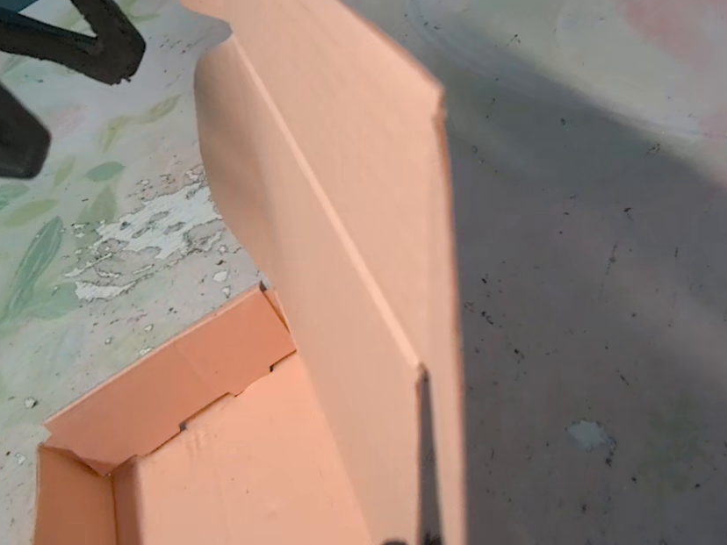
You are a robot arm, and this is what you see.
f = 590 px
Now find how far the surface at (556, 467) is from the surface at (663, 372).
Just about 5.5 cm.

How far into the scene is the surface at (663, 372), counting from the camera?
Estimated at 22.9 cm.

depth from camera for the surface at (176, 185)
I'd say 36.6 cm.

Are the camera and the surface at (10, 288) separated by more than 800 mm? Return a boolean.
false

